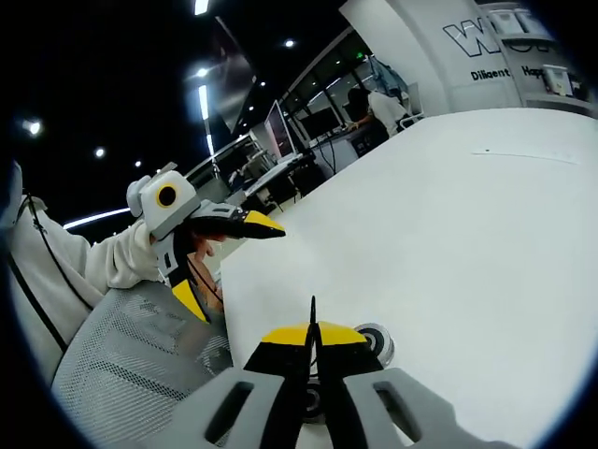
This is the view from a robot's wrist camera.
- What's the camera depth reading for the spot at <428, 314>? Roughly is fine.
- The camera is separated from the spot at <428, 314> by 14 centimetres.
- Which of these is closer to the viewer: the spot at <167, 328> or the spot at <311, 81>?
- Of the spot at <167, 328> and the spot at <311, 81>, nearest the camera position is the spot at <167, 328>.
- Work out how far the spot at <167, 328> is from the spot at <264, 327>. Roughly is fine.
- Straight-line distance, the spot at <167, 328> to the spot at <264, 327>: 14 centimetres.
- Which is closer to where the photo was taken from, the spot at <264, 327> or the spot at <420, 134>?
- Depth-wise, of the spot at <264, 327> and the spot at <420, 134>, the nearer is the spot at <264, 327>.
- Measure the straight-line distance from the spot at <280, 242> to the spot at <428, 314>. Roughly is fine.
- distance from the spot at <280, 242> to the spot at <428, 314> is roughly 35 centimetres
- For the spot at <280, 242> and the spot at <194, 166>, which is farther from the camera?
- Measured from the camera, the farther of the spot at <280, 242> and the spot at <194, 166> is the spot at <194, 166>.
